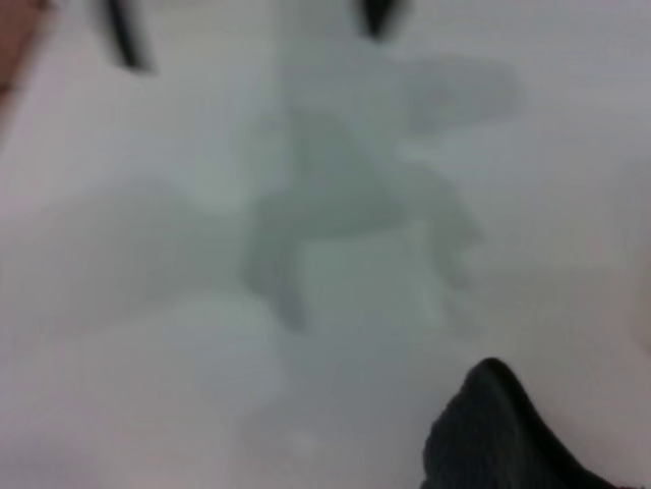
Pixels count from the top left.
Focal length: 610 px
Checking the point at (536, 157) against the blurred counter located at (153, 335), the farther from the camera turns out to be the point at (536, 157).
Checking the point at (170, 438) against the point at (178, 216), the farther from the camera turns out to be the point at (178, 216).
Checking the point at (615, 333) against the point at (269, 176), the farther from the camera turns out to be the point at (269, 176).
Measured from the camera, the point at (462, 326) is 26.7 cm away.
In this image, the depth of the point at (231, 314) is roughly 27.0 cm.
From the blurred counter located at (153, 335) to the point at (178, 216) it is 6.6 cm.
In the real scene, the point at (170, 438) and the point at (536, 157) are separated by 22.9 cm, point to point.
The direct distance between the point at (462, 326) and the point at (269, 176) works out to 12.6 cm.
